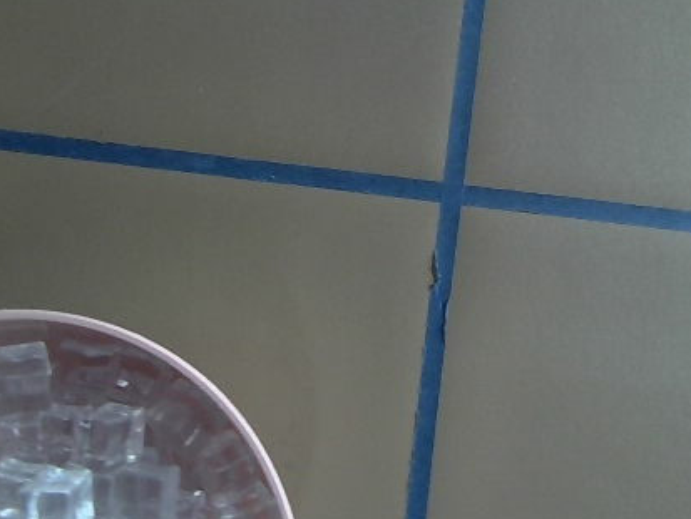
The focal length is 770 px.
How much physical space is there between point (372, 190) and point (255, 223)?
0.195 feet

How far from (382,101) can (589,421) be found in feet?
0.61

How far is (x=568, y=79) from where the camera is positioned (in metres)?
0.38

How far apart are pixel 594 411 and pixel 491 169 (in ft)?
0.42

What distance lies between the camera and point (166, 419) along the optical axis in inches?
12.91

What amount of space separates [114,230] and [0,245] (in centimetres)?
5.6

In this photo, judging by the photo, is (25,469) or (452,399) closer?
(25,469)

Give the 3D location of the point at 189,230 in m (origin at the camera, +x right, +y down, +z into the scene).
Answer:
(-0.076, -0.014, 0.376)

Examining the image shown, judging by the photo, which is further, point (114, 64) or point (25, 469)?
point (114, 64)

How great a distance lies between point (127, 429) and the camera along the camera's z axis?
0.33 m

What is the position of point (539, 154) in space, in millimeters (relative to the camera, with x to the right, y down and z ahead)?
(94, -51, 376)

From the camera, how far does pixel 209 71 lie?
37.6 centimetres

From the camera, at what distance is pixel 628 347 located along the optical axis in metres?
0.38

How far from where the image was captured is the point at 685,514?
37.7 centimetres

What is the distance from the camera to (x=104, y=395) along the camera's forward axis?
32.9cm

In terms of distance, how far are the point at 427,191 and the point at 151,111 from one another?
140mm

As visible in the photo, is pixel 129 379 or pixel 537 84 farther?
pixel 537 84

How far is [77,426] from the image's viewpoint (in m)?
0.33

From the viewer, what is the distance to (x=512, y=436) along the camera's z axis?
37.6 centimetres

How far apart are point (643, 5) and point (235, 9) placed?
0.20 m

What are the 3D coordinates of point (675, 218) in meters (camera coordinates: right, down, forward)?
(0.160, -0.020, 0.376)
